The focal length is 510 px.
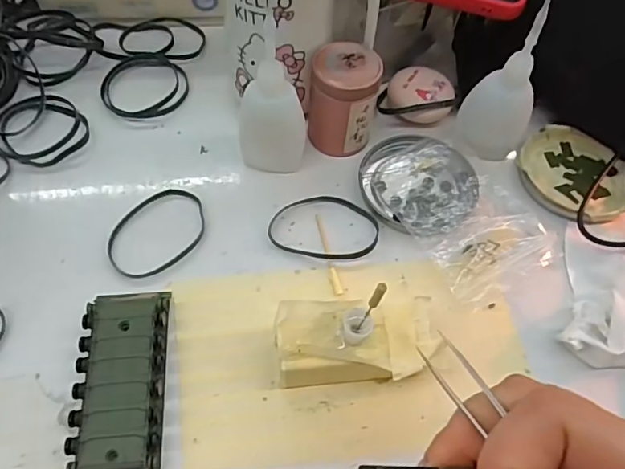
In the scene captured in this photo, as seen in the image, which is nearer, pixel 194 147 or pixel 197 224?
pixel 197 224

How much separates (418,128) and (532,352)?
0.175 m

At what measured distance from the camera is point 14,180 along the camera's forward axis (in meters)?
0.343

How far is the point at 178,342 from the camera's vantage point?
290mm

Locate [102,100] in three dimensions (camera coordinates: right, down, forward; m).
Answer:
(-0.155, -0.099, 0.381)

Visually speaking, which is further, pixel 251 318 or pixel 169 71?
pixel 169 71

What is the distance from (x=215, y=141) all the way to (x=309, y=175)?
0.241 feet

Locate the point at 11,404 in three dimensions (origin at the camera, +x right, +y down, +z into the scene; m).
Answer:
(-0.158, 0.089, 0.271)

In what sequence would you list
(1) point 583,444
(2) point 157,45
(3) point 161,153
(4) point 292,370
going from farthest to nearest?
(2) point 157,45, (3) point 161,153, (4) point 292,370, (1) point 583,444

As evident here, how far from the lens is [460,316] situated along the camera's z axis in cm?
30.4

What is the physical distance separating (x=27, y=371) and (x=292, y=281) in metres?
0.153

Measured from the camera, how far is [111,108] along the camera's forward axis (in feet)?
1.238

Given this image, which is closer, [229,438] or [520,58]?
[229,438]

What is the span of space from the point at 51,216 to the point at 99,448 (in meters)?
0.153

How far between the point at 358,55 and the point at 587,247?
0.627 ft

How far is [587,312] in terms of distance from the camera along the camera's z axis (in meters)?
0.298

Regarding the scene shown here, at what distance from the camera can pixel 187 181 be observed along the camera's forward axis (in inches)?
13.74

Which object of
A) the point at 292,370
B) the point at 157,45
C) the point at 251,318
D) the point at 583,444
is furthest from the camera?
the point at 157,45

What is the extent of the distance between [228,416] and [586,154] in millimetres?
309

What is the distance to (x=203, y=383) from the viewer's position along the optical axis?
278mm

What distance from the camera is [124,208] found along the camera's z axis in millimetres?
334

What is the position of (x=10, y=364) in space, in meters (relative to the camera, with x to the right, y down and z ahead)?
(-0.165, 0.071, 0.281)

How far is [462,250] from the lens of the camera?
32.1cm
